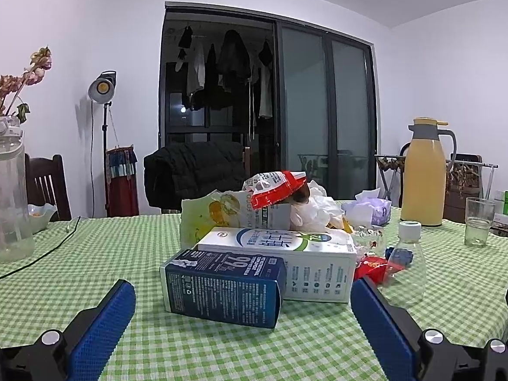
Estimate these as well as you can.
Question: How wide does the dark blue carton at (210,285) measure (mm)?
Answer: Around 79 mm, I'd say.

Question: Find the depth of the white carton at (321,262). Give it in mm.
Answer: 294 mm, roughly.

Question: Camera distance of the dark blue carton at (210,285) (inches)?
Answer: Close to 10.5 in.

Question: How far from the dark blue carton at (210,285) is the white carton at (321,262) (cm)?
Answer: About 12.8 cm.

